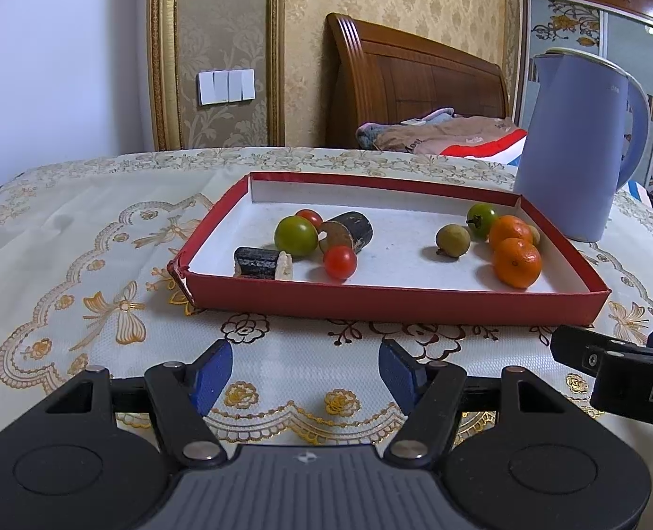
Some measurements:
Question: Between the spot at (390,57) and the spot at (600,272), which is nearer the lens?
Answer: the spot at (600,272)

Question: how much further back is the spot at (140,272) compared to the spot at (266,343)
Answer: 5.4 cm

Question: Between the spot at (600,272) and the spot at (266,343), what's the distance?
Answer: 35.5 cm

Question: Is it the case that the spot at (344,191) is closer to the camera than the spot at (452,389)?
Answer: no

Question: Kindly provide the distance between the spot at (67,105) and the spot at (344,191).
Answer: 77.5 cm

Question: Guess how far the spot at (67,105) is from the lens.
Answer: 63.8 cm

Question: How far off is the spot at (140,272) from the spot at (452,389)?
Answer: 26.4 cm

